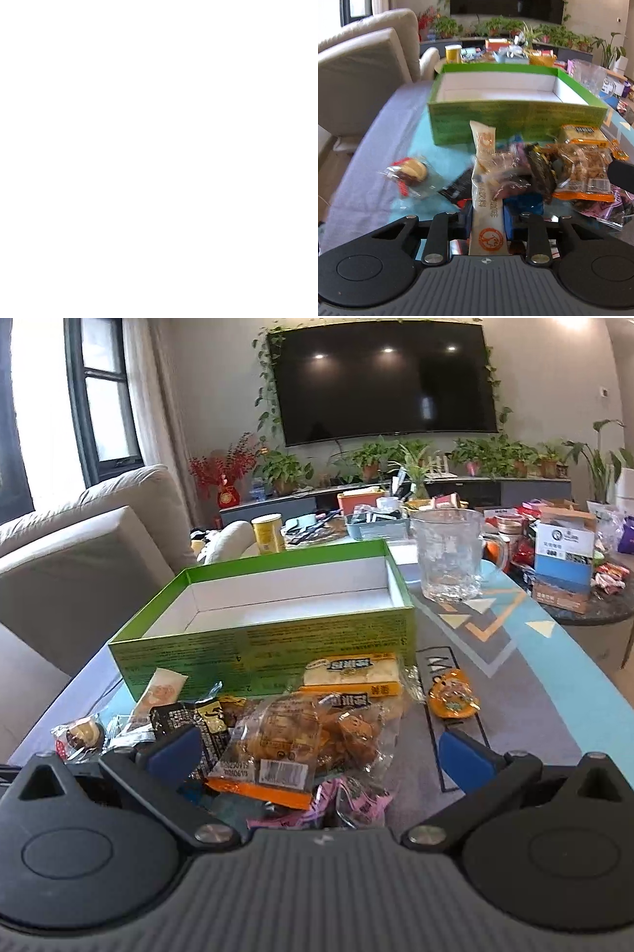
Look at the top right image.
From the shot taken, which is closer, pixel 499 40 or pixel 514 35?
pixel 499 40

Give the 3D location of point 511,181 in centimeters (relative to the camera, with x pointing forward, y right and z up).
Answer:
(14.7, 2.9, -1.9)

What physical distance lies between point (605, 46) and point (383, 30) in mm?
3190

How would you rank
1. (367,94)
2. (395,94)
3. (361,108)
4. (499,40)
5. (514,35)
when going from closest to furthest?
1. (395,94)
2. (367,94)
3. (361,108)
4. (499,40)
5. (514,35)

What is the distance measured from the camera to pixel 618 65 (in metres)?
2.005

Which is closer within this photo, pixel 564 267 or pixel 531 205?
pixel 564 267

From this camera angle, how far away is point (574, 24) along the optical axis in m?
1.870

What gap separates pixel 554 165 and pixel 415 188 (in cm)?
15.9

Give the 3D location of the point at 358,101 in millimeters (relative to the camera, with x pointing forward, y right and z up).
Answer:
(570, -453, 219)

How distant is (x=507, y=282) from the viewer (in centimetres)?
4.7

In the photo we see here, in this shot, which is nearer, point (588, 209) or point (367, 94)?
point (588, 209)

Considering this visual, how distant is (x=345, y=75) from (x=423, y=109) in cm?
37.4

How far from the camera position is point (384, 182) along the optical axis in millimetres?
209

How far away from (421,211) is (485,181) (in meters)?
0.081

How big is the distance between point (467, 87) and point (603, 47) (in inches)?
120.95

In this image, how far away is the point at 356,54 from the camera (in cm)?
37.6

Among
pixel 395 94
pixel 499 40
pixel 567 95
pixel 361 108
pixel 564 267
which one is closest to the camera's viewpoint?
pixel 564 267

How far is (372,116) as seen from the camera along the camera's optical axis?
0.678 metres

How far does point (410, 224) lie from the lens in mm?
86

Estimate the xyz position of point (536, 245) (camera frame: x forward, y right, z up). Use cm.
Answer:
(6.7, 2.5, -3.7)

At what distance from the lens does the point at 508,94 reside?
1.264 ft

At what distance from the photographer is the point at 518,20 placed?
190.5cm

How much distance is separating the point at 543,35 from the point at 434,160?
2.674m
